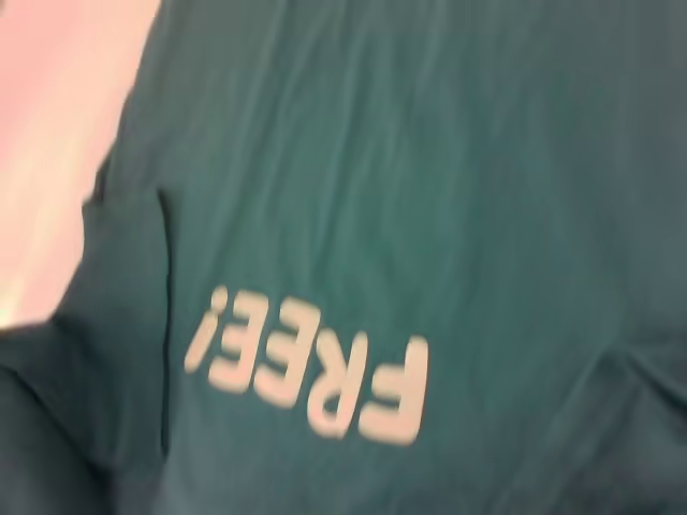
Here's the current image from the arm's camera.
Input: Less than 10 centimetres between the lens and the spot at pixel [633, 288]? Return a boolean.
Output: False
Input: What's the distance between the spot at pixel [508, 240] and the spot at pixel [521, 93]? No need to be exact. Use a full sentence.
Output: From the spot at pixel [508, 240] to the spot at pixel [521, 93] it is 7 centimetres.
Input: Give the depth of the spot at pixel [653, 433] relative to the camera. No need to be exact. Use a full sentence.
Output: The distance from the camera to the spot at pixel [653, 433] is 25 centimetres.
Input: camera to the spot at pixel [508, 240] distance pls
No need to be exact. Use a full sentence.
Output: The spot at pixel [508, 240] lies at roughly 30 centimetres from the camera.
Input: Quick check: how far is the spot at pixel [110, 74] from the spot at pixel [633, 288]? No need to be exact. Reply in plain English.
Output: Straight-line distance, the spot at pixel [110, 74] to the spot at pixel [633, 288]: 48 centimetres.
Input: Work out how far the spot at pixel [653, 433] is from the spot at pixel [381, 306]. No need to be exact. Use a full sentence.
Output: The vector from the spot at pixel [653, 433] to the spot at pixel [381, 306] has a length of 14 centimetres.
